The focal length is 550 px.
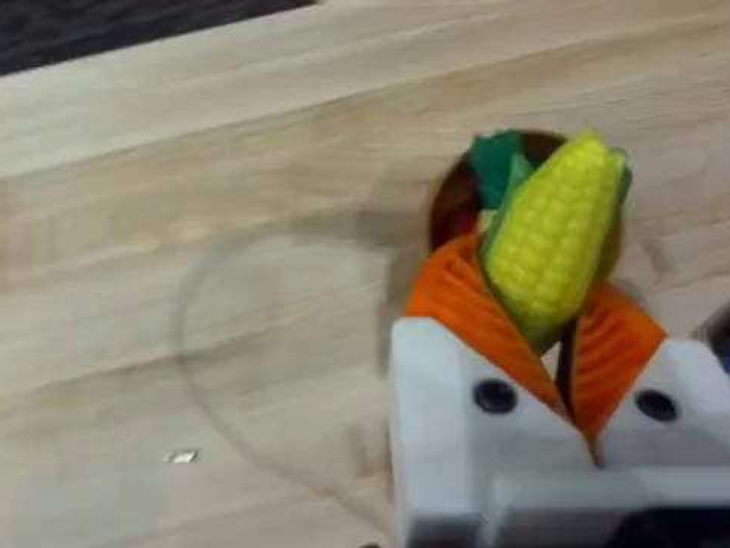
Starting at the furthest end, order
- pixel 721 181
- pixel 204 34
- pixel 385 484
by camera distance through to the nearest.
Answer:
1. pixel 204 34
2. pixel 721 181
3. pixel 385 484

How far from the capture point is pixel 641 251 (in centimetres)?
49.6

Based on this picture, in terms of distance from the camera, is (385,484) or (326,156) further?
(326,156)

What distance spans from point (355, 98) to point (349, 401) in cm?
28.7

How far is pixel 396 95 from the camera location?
53.9 cm

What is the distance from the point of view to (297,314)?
492 mm

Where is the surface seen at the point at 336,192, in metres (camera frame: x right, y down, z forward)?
(-0.026, -0.076, 0.518)

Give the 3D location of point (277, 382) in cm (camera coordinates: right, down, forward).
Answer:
(-7.5, 9.4, 47.9)

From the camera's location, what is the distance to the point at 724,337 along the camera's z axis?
0.478 m

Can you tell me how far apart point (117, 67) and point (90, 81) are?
0.029m

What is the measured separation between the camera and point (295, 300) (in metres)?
0.495

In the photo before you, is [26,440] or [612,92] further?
[612,92]

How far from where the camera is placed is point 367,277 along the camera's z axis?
1.635 ft

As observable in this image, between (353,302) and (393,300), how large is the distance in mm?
35

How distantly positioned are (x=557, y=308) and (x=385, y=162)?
1.236 ft

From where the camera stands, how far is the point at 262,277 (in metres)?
0.501

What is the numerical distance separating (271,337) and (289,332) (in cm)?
1.6

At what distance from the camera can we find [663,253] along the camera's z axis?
1.625 ft

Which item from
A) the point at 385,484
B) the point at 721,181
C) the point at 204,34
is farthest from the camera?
the point at 204,34

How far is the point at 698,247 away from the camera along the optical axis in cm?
49.6

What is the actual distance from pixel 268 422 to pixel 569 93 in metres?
0.415

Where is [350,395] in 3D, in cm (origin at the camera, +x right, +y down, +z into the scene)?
(-1.2, 10.4, 47.4)

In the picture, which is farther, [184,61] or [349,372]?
[184,61]
